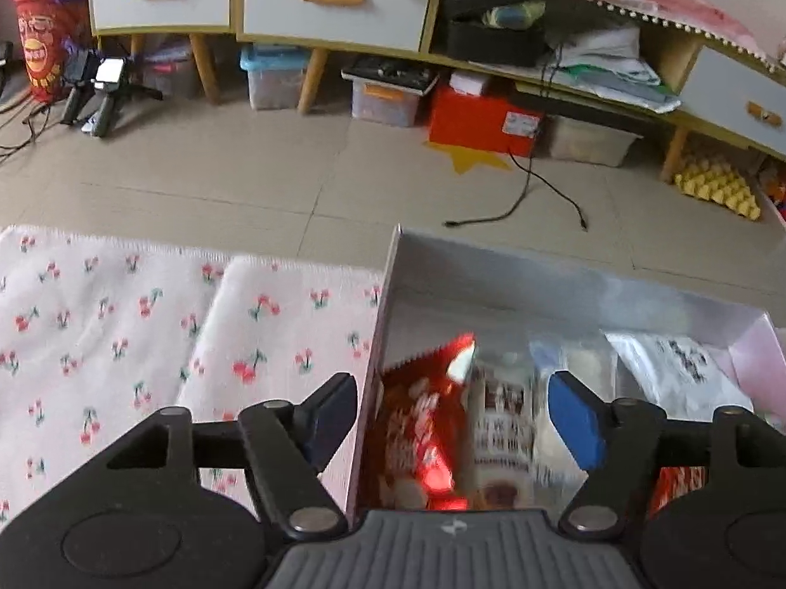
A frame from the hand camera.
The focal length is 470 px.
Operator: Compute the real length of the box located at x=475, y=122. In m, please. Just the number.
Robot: 0.222
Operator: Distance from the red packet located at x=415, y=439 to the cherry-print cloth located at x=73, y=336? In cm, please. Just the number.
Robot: 19.0
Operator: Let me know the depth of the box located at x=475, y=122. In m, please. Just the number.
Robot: 0.919
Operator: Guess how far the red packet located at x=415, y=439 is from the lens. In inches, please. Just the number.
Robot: 6.7
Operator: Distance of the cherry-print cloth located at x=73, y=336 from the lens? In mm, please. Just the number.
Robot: 189
